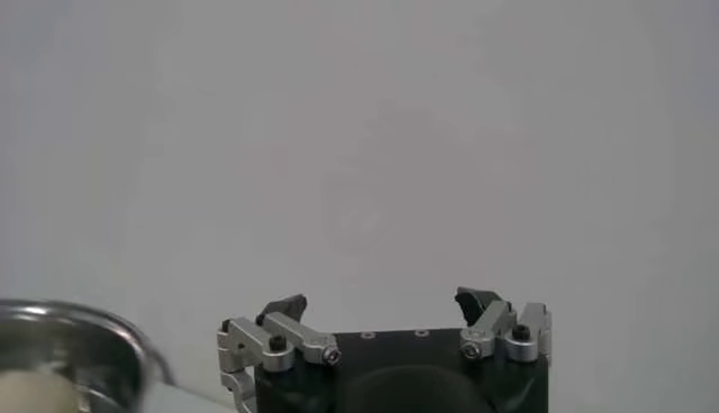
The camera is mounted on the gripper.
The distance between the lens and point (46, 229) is 618 millimeters.
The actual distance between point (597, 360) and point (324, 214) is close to 344 millimeters.
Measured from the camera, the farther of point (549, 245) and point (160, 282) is point (160, 282).
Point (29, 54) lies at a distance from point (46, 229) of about 288 millimeters.
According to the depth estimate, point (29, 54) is 601 millimeters from the camera.
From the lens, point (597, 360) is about 386 millimeters away.
